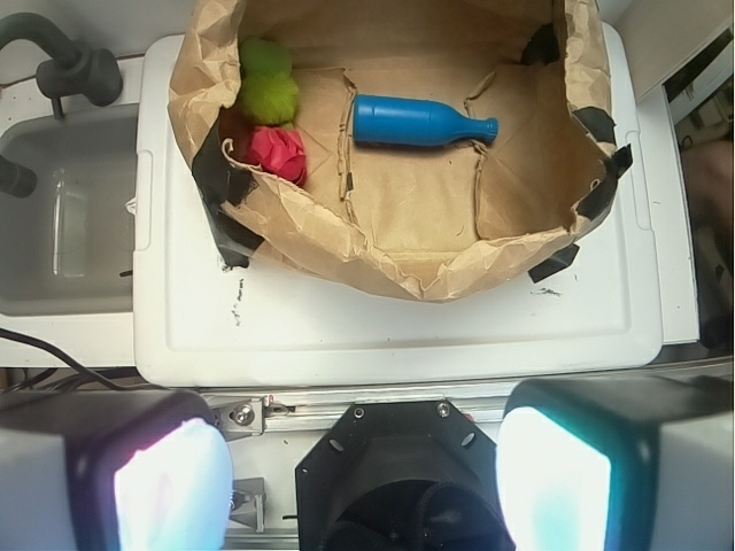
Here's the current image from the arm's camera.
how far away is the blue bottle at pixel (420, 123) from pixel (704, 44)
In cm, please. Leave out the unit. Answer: 20.1
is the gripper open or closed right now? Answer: The gripper is open, with a wide gap between its two fingers.
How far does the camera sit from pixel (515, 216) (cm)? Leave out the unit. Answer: 28.6
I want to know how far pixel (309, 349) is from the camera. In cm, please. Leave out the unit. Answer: 28.7
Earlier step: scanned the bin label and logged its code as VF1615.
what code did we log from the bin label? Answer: The logged bin label code was VF1615.
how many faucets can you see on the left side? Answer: One dark grey faucet
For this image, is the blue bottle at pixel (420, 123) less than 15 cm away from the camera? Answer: No.
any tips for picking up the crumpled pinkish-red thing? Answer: Grip it lightly, since it looks like it could crush easily, and keep clear of the bag's side.
